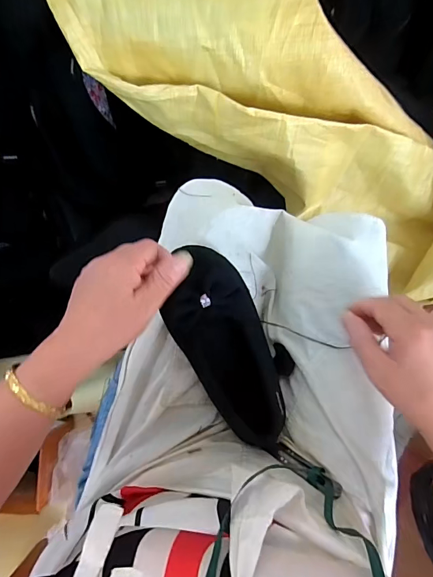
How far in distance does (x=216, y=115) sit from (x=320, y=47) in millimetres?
168

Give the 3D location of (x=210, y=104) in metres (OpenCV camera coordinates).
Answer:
(-0.009, -0.273, 0.565)

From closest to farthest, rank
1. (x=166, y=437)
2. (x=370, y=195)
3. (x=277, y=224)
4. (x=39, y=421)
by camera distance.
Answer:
(x=39, y=421) → (x=166, y=437) → (x=277, y=224) → (x=370, y=195)

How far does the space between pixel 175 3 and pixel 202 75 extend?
3.63 inches

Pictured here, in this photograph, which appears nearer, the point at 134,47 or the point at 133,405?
the point at 133,405

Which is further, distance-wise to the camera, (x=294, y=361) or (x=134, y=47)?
(x=134, y=47)

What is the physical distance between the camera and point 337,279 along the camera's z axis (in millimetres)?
423

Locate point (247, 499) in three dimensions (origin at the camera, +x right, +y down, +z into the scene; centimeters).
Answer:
(2.4, 16.2, 29.2)

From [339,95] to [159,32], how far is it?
27.8cm

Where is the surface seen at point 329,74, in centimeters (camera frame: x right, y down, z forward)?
(16.3, -30.9, 55.1)

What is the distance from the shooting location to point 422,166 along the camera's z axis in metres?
0.648

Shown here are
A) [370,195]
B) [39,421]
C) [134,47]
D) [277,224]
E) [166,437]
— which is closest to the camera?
[39,421]

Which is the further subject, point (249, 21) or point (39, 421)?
point (249, 21)

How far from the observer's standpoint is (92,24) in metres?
0.544

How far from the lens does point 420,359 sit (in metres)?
0.309

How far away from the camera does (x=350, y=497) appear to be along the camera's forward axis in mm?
405

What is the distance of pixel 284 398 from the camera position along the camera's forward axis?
0.440m

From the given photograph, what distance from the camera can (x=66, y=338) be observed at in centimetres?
30.3

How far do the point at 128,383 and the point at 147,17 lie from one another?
491 millimetres

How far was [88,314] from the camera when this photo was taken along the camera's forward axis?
307 mm

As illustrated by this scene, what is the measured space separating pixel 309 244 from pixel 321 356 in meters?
0.132

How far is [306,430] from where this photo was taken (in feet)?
1.376

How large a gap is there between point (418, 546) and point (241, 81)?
77.5 centimetres
